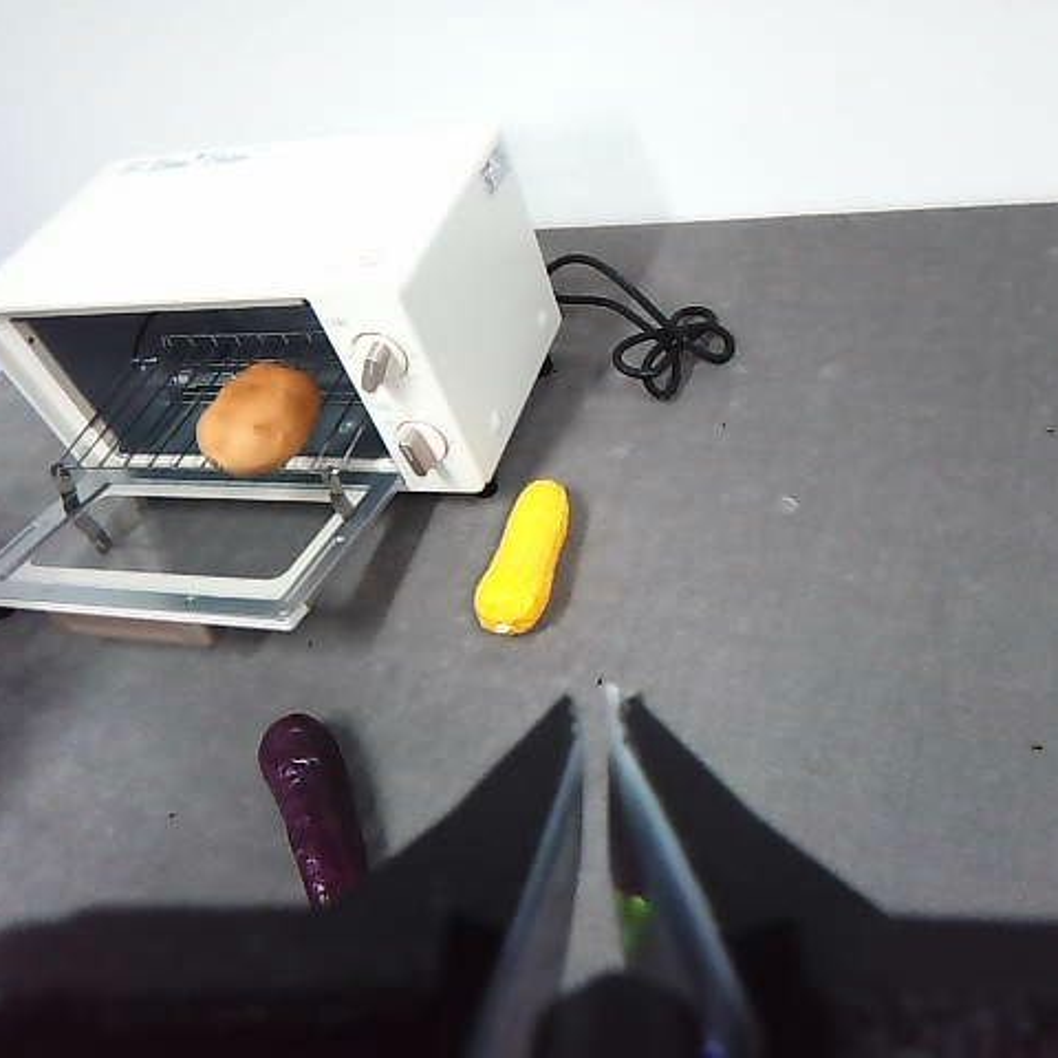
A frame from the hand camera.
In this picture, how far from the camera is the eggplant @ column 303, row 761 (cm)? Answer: 57.4 cm.
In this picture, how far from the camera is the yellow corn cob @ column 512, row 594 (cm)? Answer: 63.0 cm.
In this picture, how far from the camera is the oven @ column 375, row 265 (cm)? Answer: 60.8 cm.
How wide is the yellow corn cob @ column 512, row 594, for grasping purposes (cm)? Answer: 4.1 cm.
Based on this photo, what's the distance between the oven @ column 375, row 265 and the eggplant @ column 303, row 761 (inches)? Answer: 11.8 in.
